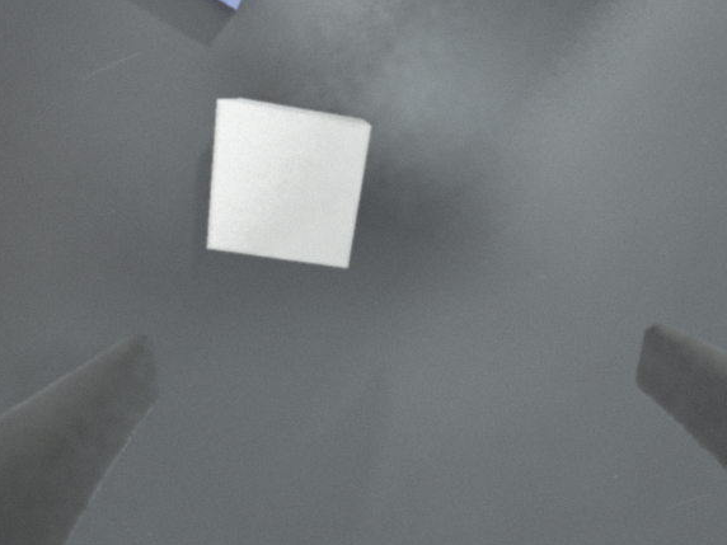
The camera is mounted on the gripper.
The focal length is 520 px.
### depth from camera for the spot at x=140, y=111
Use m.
0.202 m

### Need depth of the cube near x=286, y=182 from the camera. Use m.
0.167 m

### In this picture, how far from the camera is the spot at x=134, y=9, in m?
0.191 m

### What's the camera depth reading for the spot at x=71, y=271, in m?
0.221 m

